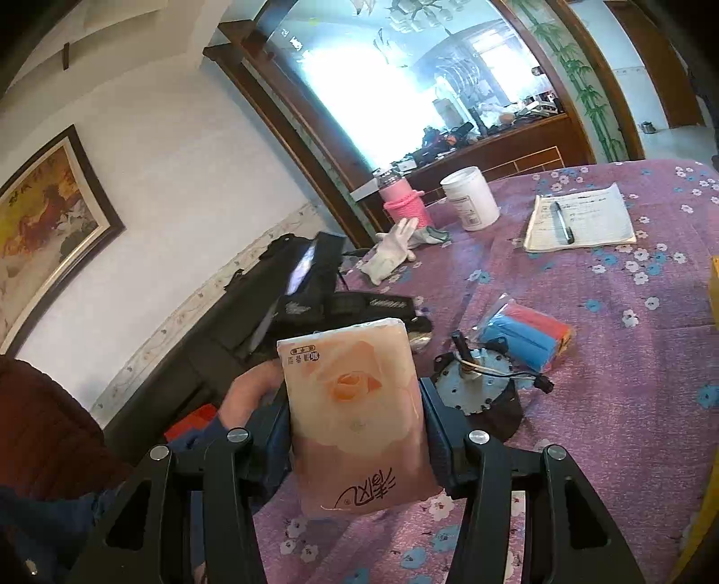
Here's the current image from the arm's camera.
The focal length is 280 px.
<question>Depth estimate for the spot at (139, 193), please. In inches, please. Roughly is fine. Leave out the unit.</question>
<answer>44</answer>
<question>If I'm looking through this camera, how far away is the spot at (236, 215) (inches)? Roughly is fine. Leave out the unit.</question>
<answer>60</answer>
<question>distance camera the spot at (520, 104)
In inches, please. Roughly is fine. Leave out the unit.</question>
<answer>29</answer>
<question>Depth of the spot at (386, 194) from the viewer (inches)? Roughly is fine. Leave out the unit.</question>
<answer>22</answer>
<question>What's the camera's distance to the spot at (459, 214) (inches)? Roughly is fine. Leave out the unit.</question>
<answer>19</answer>
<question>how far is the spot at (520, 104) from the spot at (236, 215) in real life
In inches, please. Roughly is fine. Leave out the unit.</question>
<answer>64</answer>
